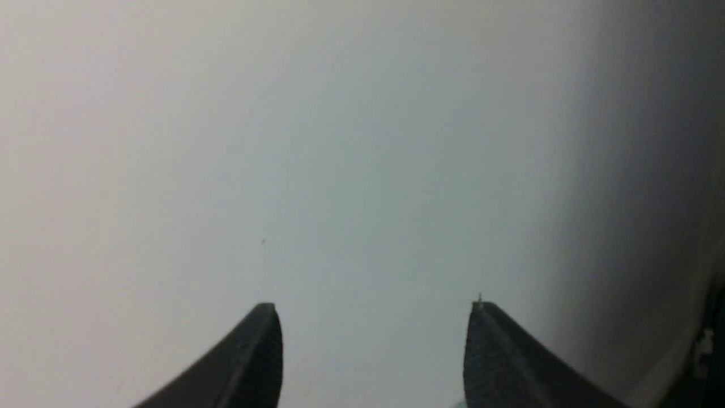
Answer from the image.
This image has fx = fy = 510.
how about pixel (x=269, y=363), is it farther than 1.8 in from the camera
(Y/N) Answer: Y
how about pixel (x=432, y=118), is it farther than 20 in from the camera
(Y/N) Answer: N
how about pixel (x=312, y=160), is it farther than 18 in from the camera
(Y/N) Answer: N
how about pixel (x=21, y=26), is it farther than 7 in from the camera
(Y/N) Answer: Y
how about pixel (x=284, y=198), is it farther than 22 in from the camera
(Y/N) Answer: N
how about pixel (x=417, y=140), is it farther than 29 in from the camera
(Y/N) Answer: N
